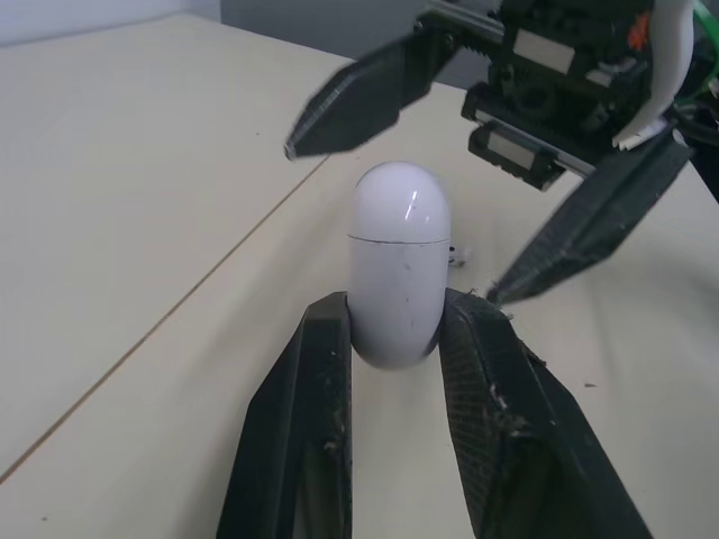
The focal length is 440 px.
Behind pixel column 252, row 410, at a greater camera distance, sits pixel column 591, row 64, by 5.9cm.
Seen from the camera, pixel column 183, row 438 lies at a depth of 18.3cm.
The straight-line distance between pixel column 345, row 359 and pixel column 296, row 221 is 25.1cm.
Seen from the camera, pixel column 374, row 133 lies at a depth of 14.5cm.
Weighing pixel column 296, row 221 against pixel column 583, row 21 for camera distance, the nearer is pixel column 583, row 21.
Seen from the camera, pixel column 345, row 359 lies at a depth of 7.0cm.
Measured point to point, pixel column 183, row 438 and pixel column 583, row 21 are 20.4cm apart.
